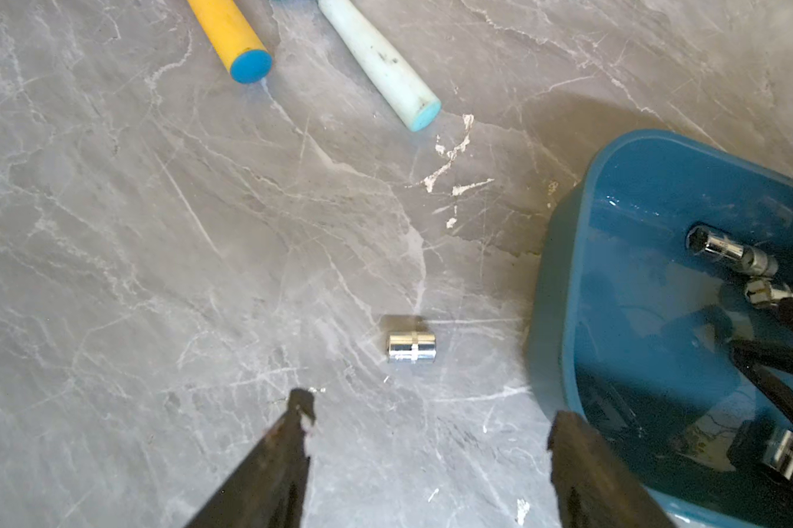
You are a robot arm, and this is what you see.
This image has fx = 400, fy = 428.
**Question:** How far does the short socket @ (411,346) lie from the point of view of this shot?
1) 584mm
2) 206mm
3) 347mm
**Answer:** 2

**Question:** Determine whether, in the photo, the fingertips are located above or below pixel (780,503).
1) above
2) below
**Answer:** 1

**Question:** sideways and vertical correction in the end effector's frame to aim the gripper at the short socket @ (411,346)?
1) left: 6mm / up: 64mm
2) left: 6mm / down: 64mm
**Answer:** 2

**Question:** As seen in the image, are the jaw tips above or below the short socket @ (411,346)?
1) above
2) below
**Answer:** 2

